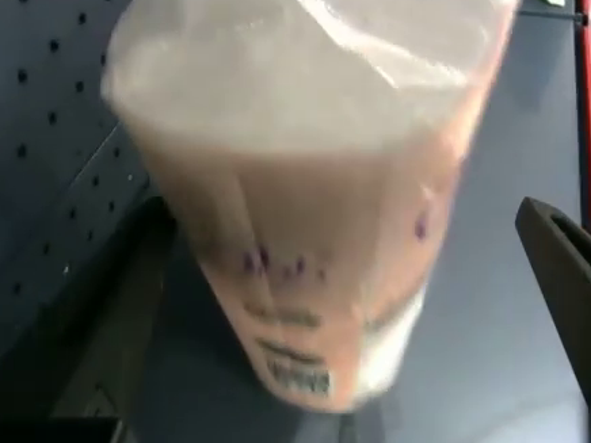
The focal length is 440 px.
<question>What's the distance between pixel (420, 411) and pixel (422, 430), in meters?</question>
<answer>They're about 0.008 meters apart.</answer>
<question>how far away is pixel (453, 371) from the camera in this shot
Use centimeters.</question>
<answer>The depth is 21.7 centimeters.</answer>
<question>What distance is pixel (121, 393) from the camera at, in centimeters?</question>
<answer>Somewhere near 8.9 centimeters.</answer>
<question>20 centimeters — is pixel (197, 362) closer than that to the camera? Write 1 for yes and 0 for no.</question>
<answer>0</answer>
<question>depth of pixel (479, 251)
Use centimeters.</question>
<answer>25.2 centimeters, roughly.</answer>
